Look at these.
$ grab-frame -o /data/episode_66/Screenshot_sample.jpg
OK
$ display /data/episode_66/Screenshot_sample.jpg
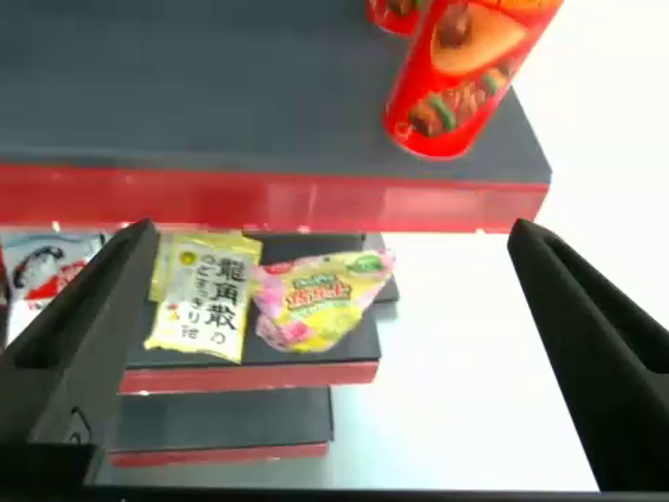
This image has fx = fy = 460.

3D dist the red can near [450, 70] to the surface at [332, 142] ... 83 millimeters
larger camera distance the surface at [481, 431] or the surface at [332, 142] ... the surface at [481, 431]
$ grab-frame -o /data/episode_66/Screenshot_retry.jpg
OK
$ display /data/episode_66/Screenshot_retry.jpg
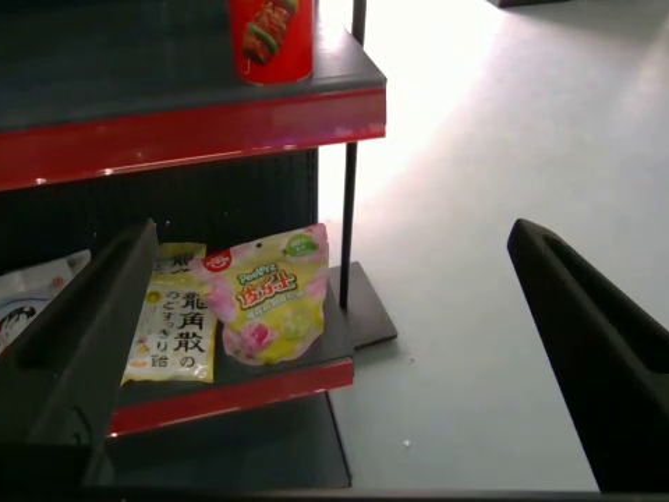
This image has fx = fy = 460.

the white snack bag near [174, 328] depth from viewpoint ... 664 millimeters
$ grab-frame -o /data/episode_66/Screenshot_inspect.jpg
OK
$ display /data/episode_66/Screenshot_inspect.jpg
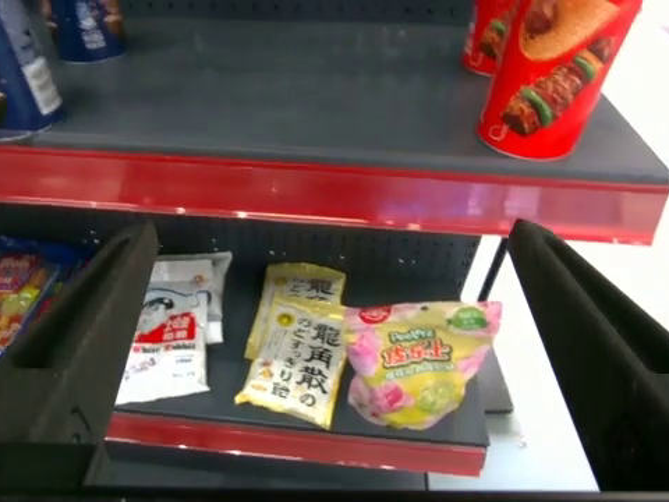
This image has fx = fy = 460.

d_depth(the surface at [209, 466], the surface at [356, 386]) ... 327 millimeters
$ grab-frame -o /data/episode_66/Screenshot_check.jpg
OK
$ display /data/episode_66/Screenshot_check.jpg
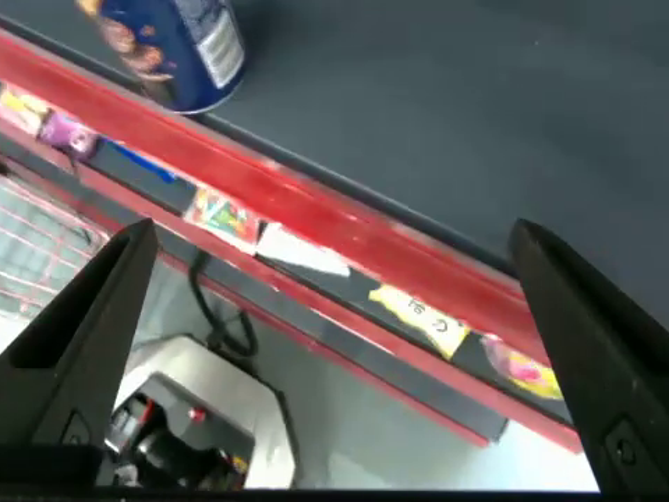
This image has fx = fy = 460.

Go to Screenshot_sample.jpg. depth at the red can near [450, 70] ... 266 millimeters
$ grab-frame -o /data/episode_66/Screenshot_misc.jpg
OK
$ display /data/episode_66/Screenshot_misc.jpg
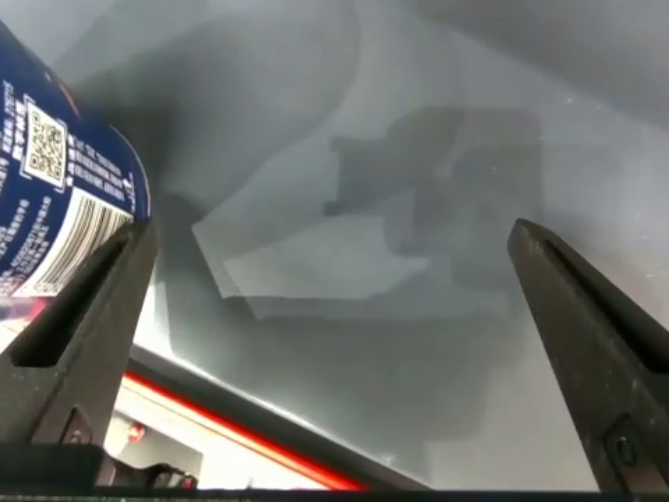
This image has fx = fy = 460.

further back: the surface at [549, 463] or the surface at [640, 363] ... the surface at [549, 463]
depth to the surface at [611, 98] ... 161 millimeters
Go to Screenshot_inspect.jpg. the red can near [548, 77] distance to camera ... 283 millimeters
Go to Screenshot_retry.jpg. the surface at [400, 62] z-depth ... 2500 millimeters
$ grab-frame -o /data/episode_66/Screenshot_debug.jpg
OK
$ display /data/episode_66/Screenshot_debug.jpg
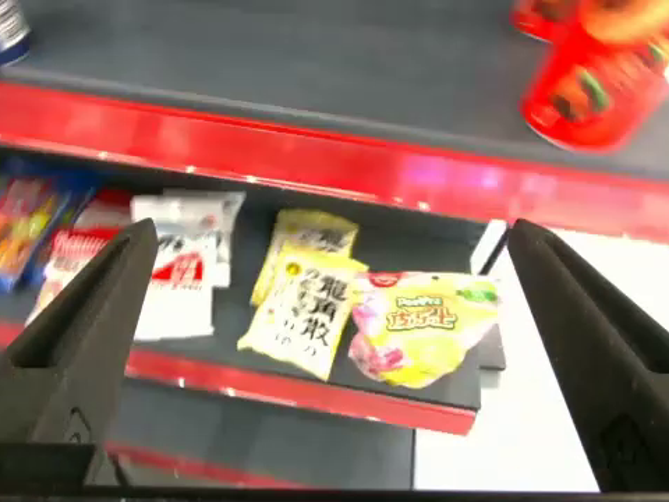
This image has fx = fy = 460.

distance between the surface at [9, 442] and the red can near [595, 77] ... 300 millimeters
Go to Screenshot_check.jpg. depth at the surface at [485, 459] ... 965 millimeters
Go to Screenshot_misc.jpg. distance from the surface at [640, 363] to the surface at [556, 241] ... 40 millimeters
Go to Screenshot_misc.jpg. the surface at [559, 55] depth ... 160 millimeters
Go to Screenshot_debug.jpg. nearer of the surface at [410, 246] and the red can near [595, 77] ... the red can near [595, 77]
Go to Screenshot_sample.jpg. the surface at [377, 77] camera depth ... 352 millimeters
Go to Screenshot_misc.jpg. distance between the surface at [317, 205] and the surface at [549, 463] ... 108 millimeters
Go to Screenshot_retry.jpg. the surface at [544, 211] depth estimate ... 1812 millimeters
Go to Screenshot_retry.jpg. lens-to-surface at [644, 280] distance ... 1623 millimeters
